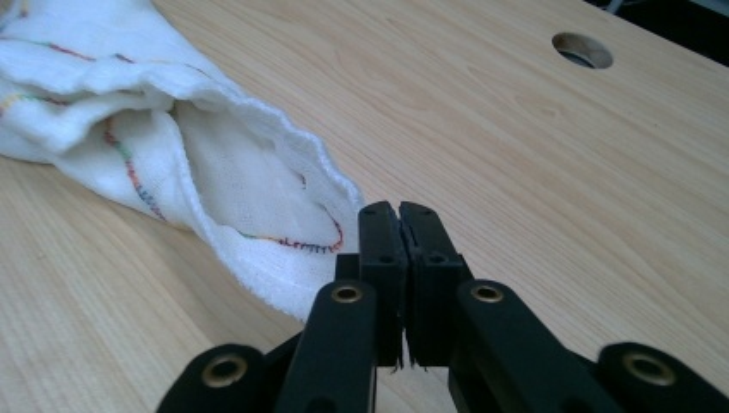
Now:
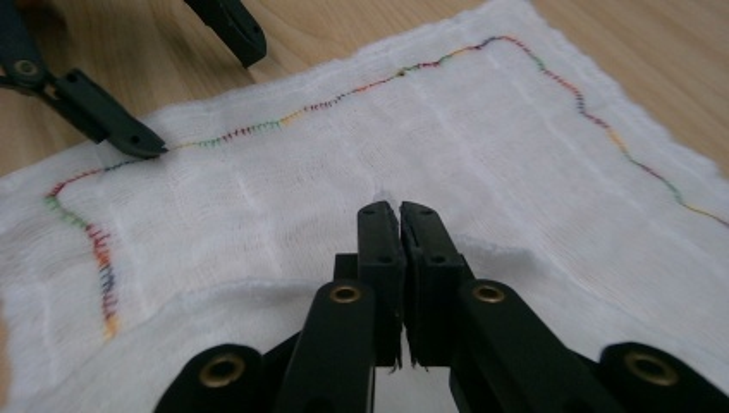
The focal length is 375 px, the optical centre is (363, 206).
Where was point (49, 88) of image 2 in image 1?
moved
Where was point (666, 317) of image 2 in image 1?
[311, 115]
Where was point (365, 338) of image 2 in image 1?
on the gripper
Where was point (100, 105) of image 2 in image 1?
moved
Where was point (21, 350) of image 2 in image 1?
out of view
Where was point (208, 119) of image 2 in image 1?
out of view
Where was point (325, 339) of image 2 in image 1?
on the gripper
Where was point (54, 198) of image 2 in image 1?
out of view
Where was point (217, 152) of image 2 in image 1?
out of view
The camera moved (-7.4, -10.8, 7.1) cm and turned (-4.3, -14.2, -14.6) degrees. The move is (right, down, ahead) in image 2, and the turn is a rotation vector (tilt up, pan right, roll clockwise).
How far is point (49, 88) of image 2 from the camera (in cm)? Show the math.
Match in image 1: it moved, so can't triangulate
Estimated depth ≈ 13.5 cm
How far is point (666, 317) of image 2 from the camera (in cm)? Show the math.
Match in image 1: (311, 115)
Lens distortion: small
Corrected for the turn = (311, 115) rotated by (4.3, 14.2, 14.6) degrees = (432, 86)
Shift in x = 432 - 666 = -234 px
Pixels from centre = 432 - 363 = 69 px
Depth = (focal length * move right - pixels from centre * move ahead) / shift = (375 * (-7.4) - 69 * 7.1) / (-234) = (-2775 - 489.9) / (-234) = -3264.9 / (-234) = 14.0 cm
